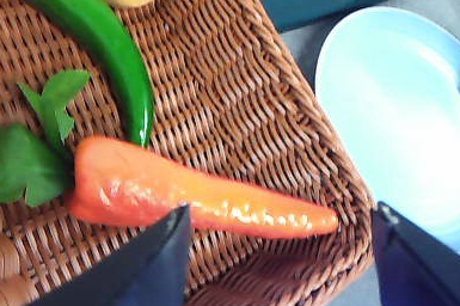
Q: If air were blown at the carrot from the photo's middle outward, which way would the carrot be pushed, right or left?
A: left
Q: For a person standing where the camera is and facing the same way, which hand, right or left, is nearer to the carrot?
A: left
